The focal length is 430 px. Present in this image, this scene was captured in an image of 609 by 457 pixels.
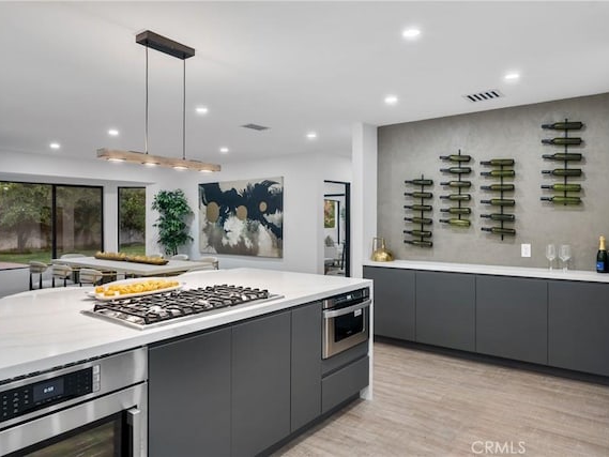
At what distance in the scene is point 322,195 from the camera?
767 centimetres

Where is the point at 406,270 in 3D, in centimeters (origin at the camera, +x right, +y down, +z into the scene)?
(109, 45, 460)

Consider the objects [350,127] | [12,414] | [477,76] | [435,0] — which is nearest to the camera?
[12,414]

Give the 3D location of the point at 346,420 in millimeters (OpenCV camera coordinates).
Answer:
(292, 1337, 2992)

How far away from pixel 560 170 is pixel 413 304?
1.94 metres

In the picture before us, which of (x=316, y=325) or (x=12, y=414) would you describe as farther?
(x=316, y=325)

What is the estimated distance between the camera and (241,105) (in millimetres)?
4490

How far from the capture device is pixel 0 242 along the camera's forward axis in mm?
8781

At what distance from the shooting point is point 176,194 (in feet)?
32.2

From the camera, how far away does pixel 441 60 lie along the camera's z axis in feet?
10.2

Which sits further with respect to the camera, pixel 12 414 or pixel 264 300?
pixel 264 300

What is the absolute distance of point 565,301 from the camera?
3.69 m

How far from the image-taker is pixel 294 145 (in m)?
6.91

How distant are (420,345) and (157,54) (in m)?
3.80

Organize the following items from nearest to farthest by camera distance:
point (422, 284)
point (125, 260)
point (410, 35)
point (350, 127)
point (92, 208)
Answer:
point (410, 35) < point (422, 284) < point (350, 127) < point (125, 260) < point (92, 208)

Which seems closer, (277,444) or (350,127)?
(277,444)

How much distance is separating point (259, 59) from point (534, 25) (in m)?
1.81

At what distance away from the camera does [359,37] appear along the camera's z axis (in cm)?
275

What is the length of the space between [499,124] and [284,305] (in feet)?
10.8

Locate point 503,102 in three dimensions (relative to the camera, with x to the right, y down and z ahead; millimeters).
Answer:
(1961, -1243, 4185)

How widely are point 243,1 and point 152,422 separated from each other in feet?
6.92

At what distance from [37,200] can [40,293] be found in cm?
766

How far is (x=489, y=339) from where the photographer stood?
4103 mm
